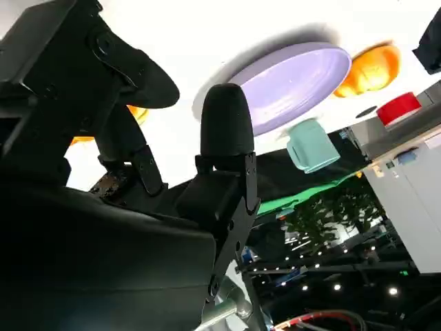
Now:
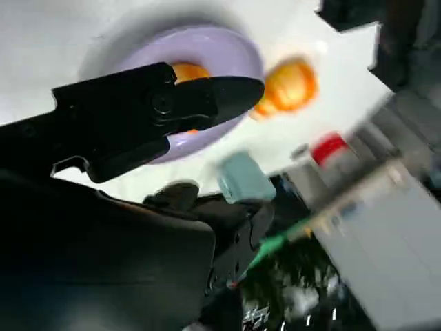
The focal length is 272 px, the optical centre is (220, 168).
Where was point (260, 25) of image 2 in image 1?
[352, 26]
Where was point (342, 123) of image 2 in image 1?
[417, 80]
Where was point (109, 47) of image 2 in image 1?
[223, 71]
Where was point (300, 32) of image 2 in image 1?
[392, 21]
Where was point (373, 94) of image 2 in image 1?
out of view
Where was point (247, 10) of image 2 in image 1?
[342, 19]
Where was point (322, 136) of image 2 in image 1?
[392, 95]
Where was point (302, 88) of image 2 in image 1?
[383, 74]
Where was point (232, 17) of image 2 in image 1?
[328, 28]
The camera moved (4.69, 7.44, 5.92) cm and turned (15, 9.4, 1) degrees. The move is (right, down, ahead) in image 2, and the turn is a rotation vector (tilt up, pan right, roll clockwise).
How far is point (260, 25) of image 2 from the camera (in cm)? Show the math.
In image 1: (352, 26)
Lens distortion: small
With the camera's turn undone = (352, 26) rotated by (-15, -9.4, -1) degrees = (290, 111)
Shift in y = 111 − 25 = 86 px
Pixels from centre = 111 − 168 = -57 px
Depth = (focal length × move down − pixels from centre × move ahead) ÷ shift = (272 × 7.44 − (-57) × 5.92) ÷ 86 = (2023.68 − (-337.44)) ÷ 86 = 2361.12 ÷ 86 = 27.5 cm
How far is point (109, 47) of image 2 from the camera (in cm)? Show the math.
In image 1: (223, 71)
Lens distortion: small
With the camera's turn undone = (223, 71) rotated by (-15, -9.4, -1) degrees = (178, 146)
Shift in y = 146 − 47 = 99 px
Pixels from centre = 146 − 168 = -22 px
Depth = (focal length × move down − pixels from centre × move ahead) ÷ shift = (272 × 7.44 − (-22) × 5.92) ÷ 99 = (2023.68 − (-130.24)) ÷ 99 = 2153.92 ÷ 99 = 21.8 cm
